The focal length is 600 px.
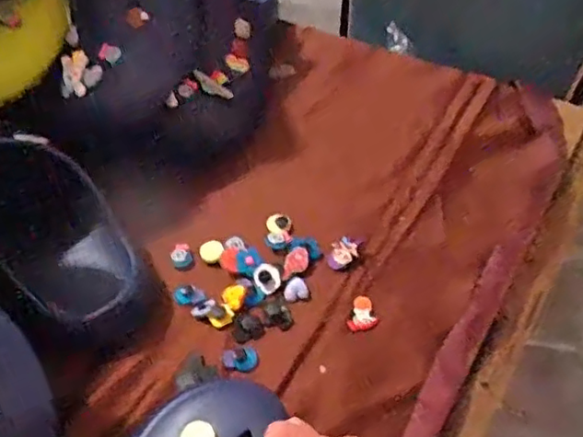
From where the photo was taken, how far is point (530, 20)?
2.067 ft

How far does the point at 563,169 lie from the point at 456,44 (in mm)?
195

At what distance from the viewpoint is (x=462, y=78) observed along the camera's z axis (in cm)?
66.1

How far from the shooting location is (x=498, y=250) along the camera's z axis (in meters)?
0.487

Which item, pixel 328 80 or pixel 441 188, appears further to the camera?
pixel 328 80

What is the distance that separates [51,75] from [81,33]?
0.048 metres

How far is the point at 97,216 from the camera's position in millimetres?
477

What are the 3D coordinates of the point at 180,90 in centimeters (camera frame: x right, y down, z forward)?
(-10.4, -12.0, 56.2)

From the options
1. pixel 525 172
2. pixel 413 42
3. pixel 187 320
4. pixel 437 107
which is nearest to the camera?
pixel 187 320

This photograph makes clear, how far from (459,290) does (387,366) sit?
85mm

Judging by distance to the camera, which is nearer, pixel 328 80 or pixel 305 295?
pixel 305 295

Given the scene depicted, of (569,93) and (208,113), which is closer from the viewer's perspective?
(208,113)

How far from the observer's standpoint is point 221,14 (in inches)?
23.54

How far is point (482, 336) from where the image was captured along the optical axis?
46.1 cm

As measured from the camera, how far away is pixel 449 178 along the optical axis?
22.17 inches

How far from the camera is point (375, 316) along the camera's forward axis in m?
0.468

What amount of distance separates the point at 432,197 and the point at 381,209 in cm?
4.8

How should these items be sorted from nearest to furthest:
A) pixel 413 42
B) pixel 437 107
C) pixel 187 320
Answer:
1. pixel 187 320
2. pixel 437 107
3. pixel 413 42

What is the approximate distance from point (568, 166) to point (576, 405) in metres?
0.700

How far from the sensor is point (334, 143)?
2.040ft

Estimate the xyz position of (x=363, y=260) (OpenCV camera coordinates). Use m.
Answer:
(0.059, 0.036, 0.506)

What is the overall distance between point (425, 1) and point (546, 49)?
13.6 cm

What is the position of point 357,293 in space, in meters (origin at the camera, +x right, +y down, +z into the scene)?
(0.053, 0.060, 0.484)
